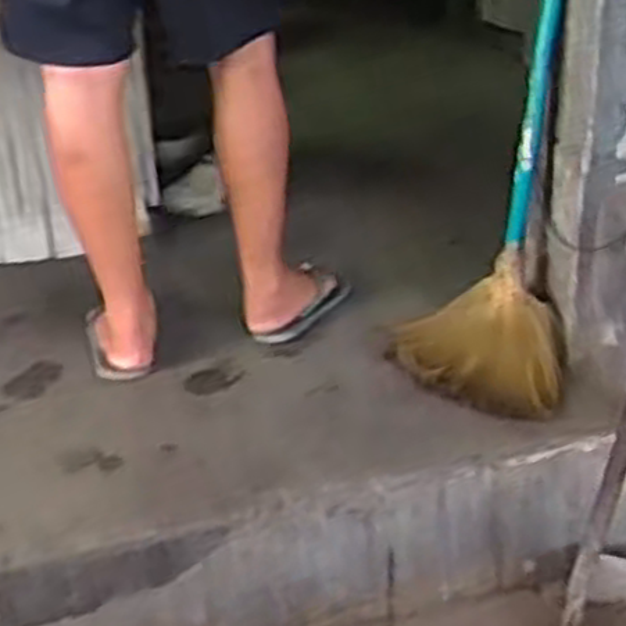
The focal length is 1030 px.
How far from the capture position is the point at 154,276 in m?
2.304

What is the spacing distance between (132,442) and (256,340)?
35.8 centimetres

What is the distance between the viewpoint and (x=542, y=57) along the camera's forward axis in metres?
1.633

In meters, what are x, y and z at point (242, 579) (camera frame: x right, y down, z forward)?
(-0.092, 0.354, 1.433)

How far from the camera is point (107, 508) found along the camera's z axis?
1.433 meters

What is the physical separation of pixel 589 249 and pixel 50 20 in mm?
871

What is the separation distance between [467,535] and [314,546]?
226mm

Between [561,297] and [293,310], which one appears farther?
[293,310]

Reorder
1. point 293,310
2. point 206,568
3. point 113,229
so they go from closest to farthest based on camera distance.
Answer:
point 206,568
point 113,229
point 293,310

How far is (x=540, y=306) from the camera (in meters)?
1.657

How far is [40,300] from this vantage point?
1.940 m

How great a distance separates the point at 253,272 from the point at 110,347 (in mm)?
268

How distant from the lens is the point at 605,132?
1.550 metres

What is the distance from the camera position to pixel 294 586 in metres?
1.471

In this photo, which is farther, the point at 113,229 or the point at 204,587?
the point at 113,229

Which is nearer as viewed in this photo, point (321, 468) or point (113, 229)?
point (321, 468)

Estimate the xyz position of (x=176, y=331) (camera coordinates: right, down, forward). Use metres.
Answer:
(-0.231, 0.028, 1.811)

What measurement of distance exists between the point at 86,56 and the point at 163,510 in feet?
2.106

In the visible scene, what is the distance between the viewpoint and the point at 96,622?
1.370 metres

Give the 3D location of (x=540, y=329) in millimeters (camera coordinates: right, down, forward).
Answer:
(364, 26, 1631)

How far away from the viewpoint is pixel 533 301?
165.9cm

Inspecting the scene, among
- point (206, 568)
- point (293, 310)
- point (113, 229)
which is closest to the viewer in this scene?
point (206, 568)

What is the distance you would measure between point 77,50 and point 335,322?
64.9 cm
